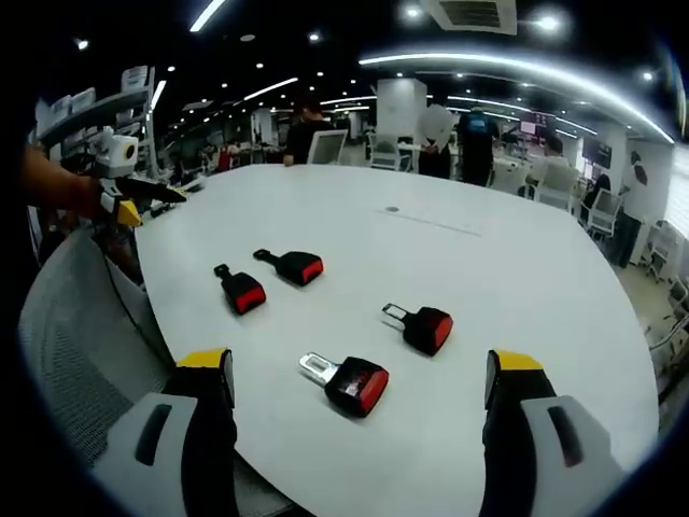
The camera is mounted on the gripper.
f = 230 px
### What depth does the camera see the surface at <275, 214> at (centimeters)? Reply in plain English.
The surface at <275, 214> is at a depth of 62.4cm.

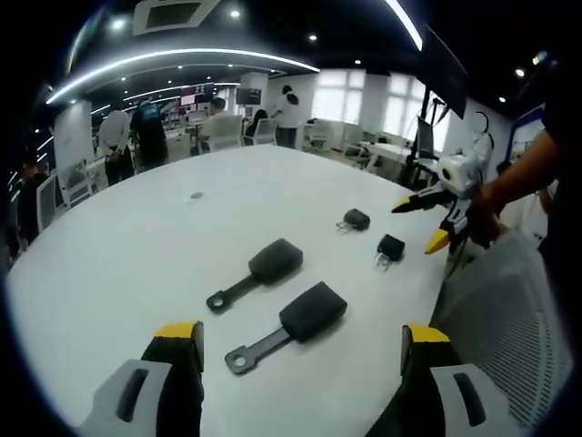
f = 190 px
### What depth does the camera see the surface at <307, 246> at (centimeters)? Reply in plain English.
The surface at <307, 246> is at a depth of 34.7cm.

